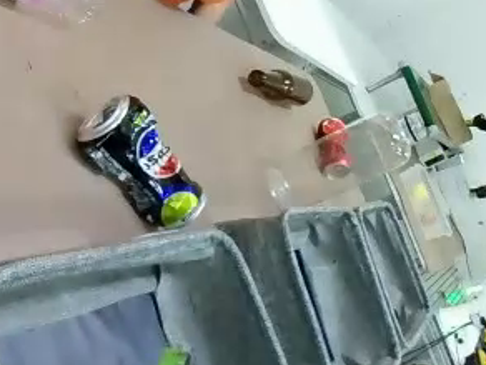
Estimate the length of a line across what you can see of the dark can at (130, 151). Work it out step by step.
Real span: about 12.6 cm
Edge pixels: (98, 113), (188, 218)
Span in pixels = sqrt((188 - 98)^2 + (218 - 113)^2) = 138 px
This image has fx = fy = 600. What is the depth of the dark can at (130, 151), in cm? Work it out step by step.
Depth = focal length * real span / span in pixels = 600 * 12.6 / 138 = 54.8 cm
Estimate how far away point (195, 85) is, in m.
0.772
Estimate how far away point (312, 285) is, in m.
0.767
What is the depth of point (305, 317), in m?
0.543
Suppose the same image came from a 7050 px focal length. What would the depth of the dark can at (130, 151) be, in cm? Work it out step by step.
Depth = focal length * real span / span in pixels = 7050 * 12.6 / 138 = 643.7 cm
